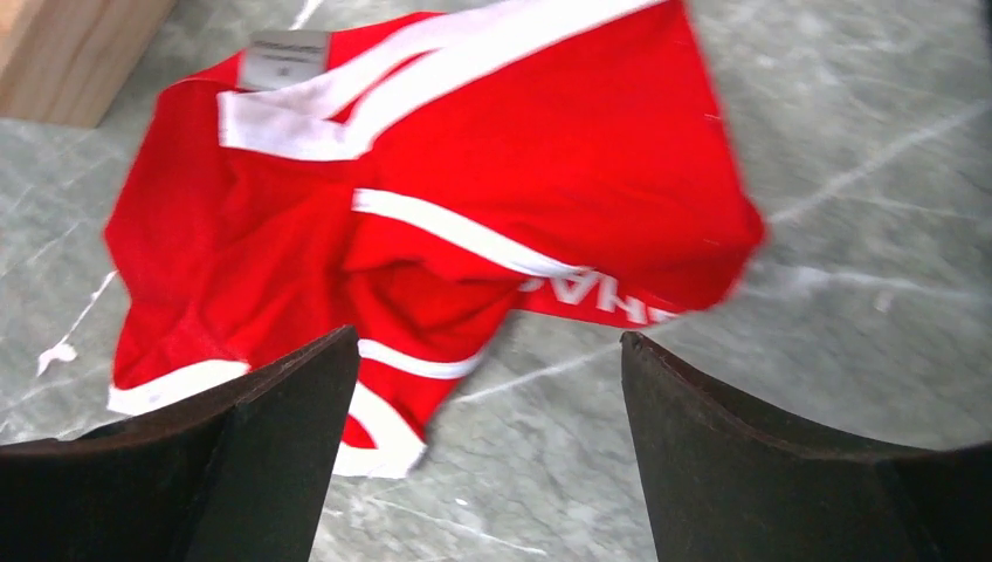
With the red fabric at pixel (577, 157) as the reference, is the pale wooden compartment tray at pixel (74, 41) to its left or right in the image?
=> Left
To get the red fabric at pixel (577, 157) onto the pale wooden compartment tray at pixel (74, 41), is the required image direction down or up?
=> Up
Can you tell me whether moving the gripper 130 millimeters forward would bring its fingertips beyond the red fabric at pixel (577, 157)?
=> Yes
Would advancing the gripper 300 millimeters along its pointing direction carry the fingertips beyond the point level with the pale wooden compartment tray at pixel (74, 41)?
=> Yes
